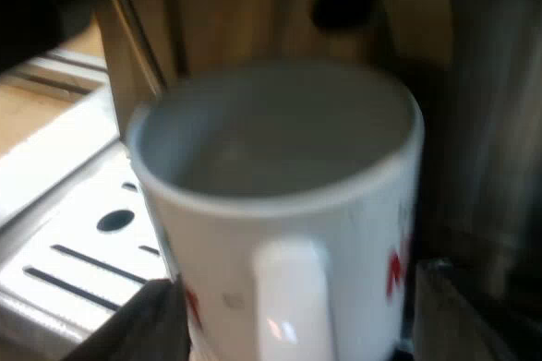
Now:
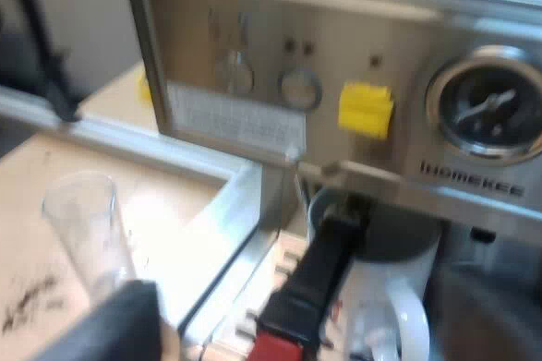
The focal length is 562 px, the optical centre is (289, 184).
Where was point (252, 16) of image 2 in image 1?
out of view
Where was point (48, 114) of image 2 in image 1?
out of view
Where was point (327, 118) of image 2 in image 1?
out of view
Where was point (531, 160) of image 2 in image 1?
out of view
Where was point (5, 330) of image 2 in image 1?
out of view
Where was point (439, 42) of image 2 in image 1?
out of view
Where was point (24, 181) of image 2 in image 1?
out of view
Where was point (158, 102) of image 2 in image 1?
out of view
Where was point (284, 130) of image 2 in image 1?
out of view
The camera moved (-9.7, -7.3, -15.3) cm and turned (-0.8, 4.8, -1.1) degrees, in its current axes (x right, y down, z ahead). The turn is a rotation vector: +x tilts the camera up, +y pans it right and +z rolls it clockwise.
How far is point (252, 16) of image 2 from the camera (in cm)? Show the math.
Same point in image 1: out of view, so can't triangulate
Depth ≈ 21.6 cm
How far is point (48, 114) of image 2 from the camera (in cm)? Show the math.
Same point in image 1: out of view, so can't triangulate
Depth ≈ 65.5 cm
